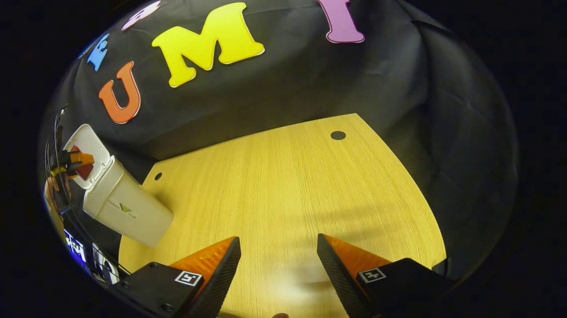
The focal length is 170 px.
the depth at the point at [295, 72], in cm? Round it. 49 centimeters
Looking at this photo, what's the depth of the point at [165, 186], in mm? 560 millimeters
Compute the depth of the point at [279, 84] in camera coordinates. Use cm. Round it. 52 centimeters
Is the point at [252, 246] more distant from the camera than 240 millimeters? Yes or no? Yes
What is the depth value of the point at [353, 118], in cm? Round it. 63 centimeters
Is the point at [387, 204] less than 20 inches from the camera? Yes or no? Yes
